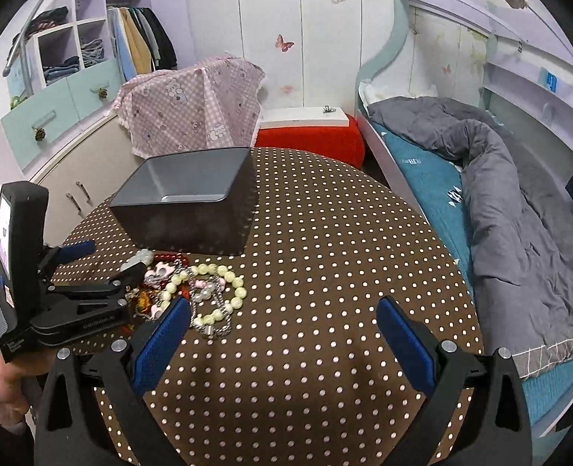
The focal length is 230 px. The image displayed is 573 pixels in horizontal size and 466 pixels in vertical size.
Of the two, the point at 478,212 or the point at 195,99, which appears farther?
the point at 195,99

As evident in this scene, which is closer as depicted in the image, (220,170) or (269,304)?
(269,304)

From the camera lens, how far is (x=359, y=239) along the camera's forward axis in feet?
0.723

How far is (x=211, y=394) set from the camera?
0.426 ft

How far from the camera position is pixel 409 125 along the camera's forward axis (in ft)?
3.127

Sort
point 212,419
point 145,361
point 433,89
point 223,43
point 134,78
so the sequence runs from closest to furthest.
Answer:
point 145,361 < point 212,419 < point 134,78 < point 223,43 < point 433,89

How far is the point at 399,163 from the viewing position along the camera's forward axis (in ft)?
2.801

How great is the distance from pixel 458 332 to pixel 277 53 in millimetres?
1643

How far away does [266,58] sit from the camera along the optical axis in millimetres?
1204

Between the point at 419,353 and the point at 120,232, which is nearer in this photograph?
the point at 419,353

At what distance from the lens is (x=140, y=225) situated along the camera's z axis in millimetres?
197

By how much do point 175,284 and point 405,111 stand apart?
1.340 metres

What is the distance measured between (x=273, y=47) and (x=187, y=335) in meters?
1.621

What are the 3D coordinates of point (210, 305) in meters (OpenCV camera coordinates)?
(-0.064, 0.062, 0.182)

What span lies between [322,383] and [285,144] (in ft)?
4.466

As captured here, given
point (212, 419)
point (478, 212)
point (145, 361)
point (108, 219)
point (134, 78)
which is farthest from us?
point (134, 78)

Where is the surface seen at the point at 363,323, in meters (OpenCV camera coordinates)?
(0.060, 0.070, 0.163)

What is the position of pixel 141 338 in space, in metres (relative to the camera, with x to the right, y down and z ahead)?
(-0.056, 0.041, 0.070)

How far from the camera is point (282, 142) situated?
1.322 meters

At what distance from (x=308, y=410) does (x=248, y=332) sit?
0.076m

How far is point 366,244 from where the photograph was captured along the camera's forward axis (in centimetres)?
21.5

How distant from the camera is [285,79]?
1317mm

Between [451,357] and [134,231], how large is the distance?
0.884 ft
